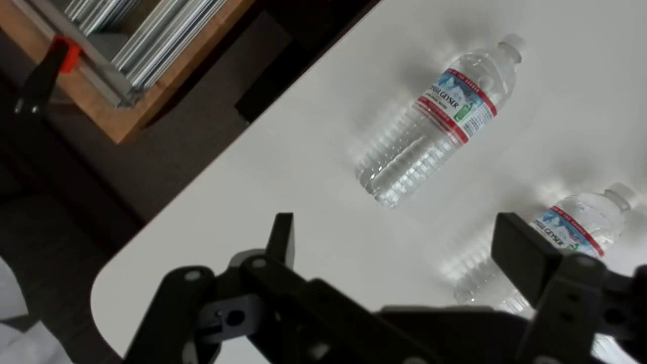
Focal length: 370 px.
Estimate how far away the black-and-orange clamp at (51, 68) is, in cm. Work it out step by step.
True span ≈ 11.1 cm
Endpoints: (23, 114), (71, 39)
Span in pixels = √((71 - 23)² + (114 - 39)²) = 89 px
Distance = focal length · true span / span in pixels = 370 · 11.1 / 89 = 46.1 cm
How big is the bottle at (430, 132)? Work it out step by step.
True span ≈ 22.0 cm
Endpoints: (370, 193), (523, 40)
Span in pixels = √((523 - 370)² + (193 - 40)²) = 216 px
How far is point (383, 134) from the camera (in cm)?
41.1
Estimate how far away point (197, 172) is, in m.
1.264
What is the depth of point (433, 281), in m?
0.434
